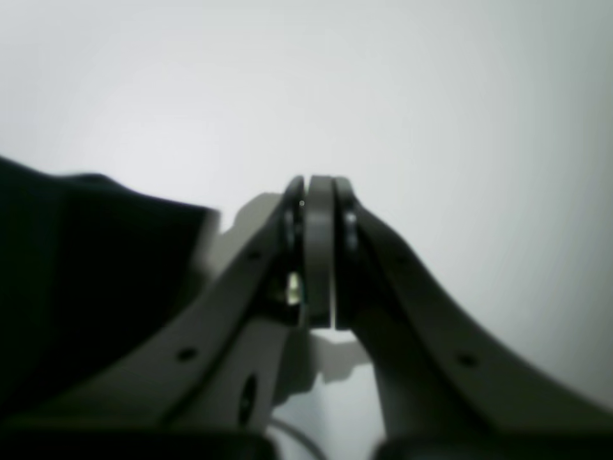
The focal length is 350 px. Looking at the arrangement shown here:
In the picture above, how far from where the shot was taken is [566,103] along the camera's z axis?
23.7 centimetres

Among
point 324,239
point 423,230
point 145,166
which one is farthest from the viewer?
point 423,230

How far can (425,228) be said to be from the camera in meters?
0.19

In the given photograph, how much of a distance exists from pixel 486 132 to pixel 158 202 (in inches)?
7.32

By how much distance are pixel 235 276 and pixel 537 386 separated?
0.191 ft

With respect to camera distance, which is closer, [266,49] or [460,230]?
[266,49]

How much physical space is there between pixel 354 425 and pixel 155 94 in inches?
7.22

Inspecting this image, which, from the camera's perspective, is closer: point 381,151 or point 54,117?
point 54,117

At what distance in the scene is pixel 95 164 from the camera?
12.8 centimetres

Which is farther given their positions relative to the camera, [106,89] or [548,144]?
[548,144]

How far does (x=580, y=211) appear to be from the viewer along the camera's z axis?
0.26m

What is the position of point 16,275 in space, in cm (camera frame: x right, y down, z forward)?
(-9.7, 1.5, 12.2)

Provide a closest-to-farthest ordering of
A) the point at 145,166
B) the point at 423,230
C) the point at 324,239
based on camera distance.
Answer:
the point at 324,239
the point at 145,166
the point at 423,230

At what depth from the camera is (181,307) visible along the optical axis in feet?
0.48

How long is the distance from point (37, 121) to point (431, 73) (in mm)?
176

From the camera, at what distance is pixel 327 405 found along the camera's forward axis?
0.588 ft

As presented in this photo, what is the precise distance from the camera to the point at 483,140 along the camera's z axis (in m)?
0.21

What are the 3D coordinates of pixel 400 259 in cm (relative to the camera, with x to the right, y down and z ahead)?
(2.2, 0.7, 7.9)

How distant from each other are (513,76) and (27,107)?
9.68 inches

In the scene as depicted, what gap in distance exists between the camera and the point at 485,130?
0.21 m

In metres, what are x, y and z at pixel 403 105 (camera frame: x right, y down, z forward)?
(0.051, -0.065, 0.180)

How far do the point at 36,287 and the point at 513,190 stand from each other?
0.25 m

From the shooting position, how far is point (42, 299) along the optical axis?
0.413 ft
